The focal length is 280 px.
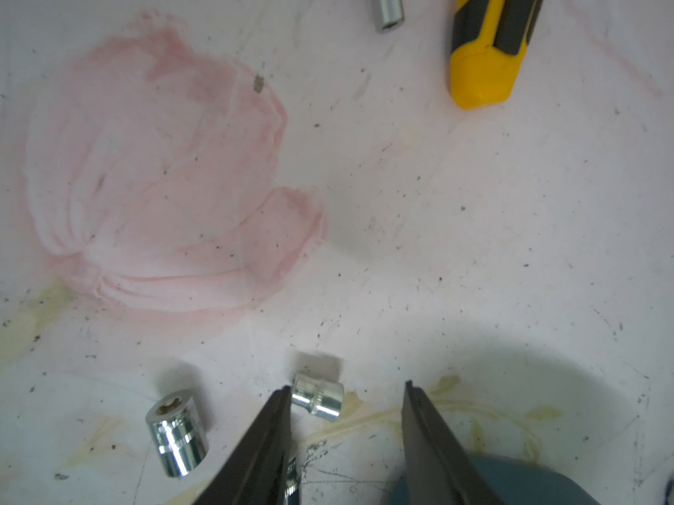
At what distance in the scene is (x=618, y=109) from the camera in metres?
0.148

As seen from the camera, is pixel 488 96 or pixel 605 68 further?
pixel 605 68

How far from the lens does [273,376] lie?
13.9cm

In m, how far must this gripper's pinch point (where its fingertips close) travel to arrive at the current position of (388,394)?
0.065

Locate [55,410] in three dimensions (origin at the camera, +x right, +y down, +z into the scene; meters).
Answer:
(-0.117, 0.062, 0.125)

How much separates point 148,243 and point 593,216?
0.228 metres

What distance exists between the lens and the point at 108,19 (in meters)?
0.105

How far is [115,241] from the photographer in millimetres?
118

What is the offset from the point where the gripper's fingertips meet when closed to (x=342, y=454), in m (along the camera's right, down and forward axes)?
(-0.001, 0.052, 0.057)

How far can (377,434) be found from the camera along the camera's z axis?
15.5 cm

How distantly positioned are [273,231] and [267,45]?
0.234ft

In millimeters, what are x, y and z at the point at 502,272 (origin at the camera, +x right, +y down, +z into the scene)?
(91, 10, 152)

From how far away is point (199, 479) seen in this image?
0.142 metres

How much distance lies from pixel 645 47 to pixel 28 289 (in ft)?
1.027

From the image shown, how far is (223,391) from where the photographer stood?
13.6 cm

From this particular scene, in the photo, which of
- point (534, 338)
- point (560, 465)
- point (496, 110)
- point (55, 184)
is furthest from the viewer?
point (560, 465)

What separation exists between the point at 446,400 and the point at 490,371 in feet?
0.100

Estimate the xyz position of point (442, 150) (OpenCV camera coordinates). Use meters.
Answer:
(0.051, -0.046, 0.135)

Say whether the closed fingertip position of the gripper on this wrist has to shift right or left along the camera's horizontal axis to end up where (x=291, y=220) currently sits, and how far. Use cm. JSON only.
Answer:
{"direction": "left", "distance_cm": 2.4}

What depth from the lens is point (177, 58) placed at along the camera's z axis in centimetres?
11.1

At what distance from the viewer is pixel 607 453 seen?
0.625ft

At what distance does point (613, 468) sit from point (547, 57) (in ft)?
0.840

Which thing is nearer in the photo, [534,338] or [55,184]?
[55,184]

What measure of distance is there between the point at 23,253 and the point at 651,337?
339 millimetres

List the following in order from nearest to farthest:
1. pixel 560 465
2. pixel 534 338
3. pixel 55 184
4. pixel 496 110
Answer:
pixel 55 184, pixel 496 110, pixel 534 338, pixel 560 465

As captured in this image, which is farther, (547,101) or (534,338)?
(534,338)

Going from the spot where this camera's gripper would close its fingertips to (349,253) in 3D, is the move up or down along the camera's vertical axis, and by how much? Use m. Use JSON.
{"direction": "up", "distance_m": 0.048}
